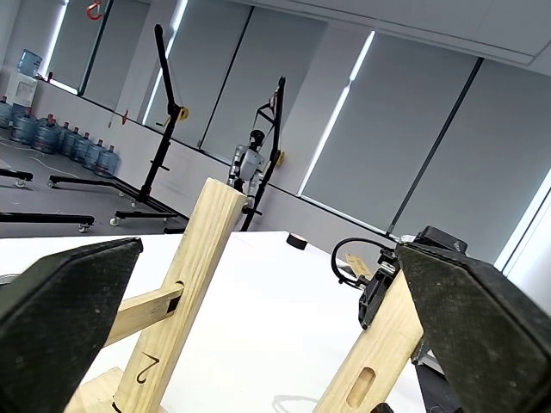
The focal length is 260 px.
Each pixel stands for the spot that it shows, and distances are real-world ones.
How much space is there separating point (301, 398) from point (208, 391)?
0.13 meters

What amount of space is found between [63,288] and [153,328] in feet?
0.45

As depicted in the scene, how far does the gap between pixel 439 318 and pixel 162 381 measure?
191 mm

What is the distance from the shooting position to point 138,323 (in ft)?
0.50

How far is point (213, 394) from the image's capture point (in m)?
0.31

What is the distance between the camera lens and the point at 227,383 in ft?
1.09

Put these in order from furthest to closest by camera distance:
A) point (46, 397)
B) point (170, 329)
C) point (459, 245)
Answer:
point (459, 245), point (170, 329), point (46, 397)

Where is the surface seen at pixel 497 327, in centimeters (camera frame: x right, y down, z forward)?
(4.7, 2.2, 5.5)

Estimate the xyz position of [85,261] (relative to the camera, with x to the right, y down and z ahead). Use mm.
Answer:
(-51, 10, 70)

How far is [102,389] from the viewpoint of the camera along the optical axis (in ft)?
0.77

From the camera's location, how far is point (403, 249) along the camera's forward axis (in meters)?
0.09

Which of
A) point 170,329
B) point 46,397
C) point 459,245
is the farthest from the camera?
point 459,245

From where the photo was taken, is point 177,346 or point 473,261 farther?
point 177,346

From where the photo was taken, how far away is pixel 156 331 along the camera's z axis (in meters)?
0.18

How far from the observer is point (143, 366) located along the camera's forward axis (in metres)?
0.19

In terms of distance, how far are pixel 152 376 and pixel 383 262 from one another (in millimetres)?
222

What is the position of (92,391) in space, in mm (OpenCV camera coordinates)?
(-160, 146, 228)

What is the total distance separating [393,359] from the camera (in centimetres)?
22.2

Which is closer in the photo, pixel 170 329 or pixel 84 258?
pixel 84 258

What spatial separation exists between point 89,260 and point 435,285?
9.7cm

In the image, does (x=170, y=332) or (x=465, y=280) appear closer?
(x=465, y=280)

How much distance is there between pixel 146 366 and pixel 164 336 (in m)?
0.03

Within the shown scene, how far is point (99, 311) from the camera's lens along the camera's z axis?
3.00 inches
